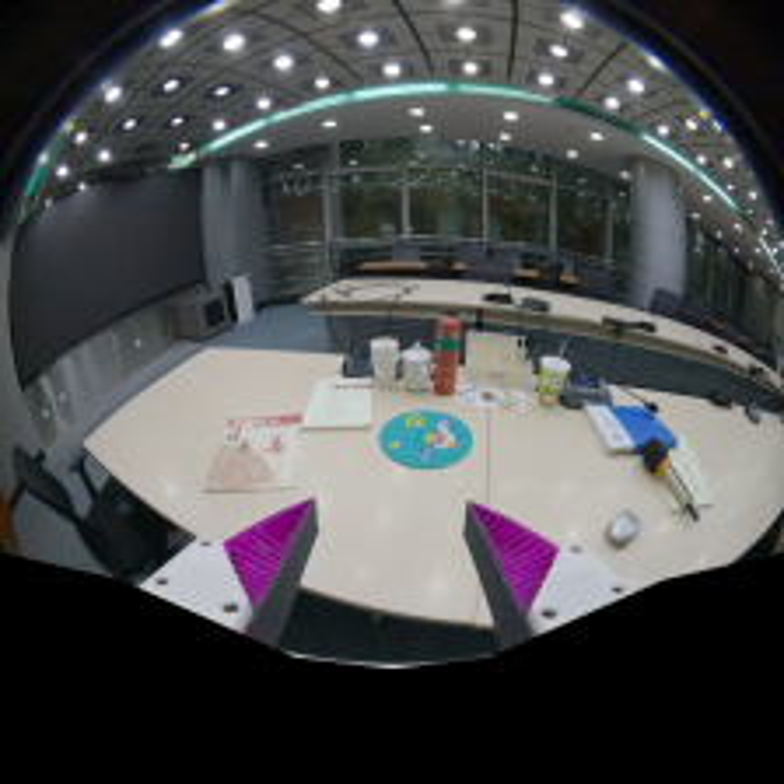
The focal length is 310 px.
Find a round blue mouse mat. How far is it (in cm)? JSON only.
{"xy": [425, 439], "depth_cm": 71.6}
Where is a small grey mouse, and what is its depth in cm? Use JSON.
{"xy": [624, 530], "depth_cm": 39.3}
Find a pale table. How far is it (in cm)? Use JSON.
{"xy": [386, 509], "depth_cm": 54.0}
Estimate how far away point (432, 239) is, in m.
4.899
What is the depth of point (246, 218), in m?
4.196
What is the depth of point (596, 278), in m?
2.607
